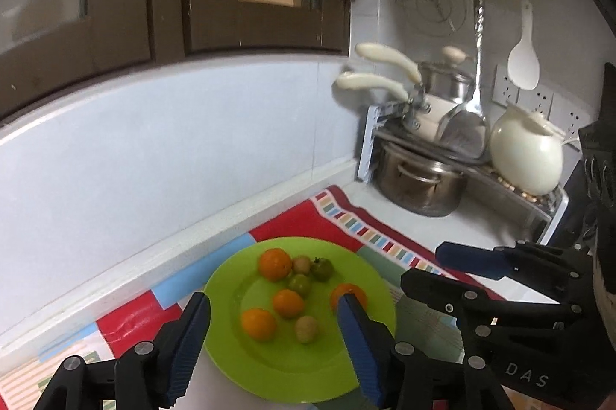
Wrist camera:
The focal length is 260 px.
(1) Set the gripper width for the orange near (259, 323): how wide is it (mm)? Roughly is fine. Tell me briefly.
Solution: Approximately 35 mm.
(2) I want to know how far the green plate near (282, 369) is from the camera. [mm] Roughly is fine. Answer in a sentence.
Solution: It's 231 mm away.
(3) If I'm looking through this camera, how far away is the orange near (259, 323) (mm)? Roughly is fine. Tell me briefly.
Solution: 249 mm.
